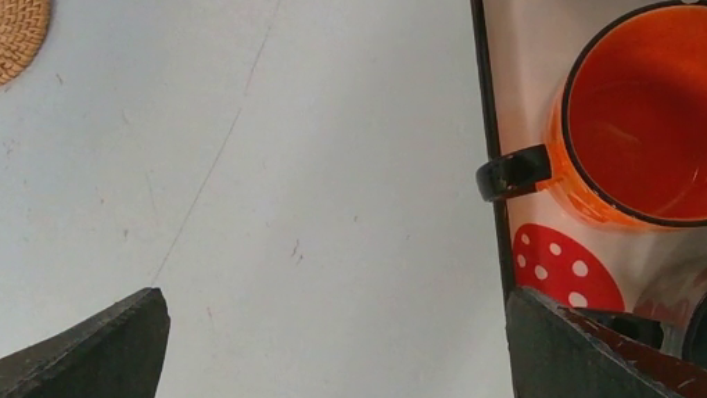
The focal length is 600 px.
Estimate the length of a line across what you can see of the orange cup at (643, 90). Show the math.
Physical size ~ 8.5 cm
Endpoints: (643, 7), (643, 228)
Size in the image = 228 - 7 = 221 px
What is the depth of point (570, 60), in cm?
31.5
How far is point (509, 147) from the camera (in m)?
0.318
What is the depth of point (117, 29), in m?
0.368
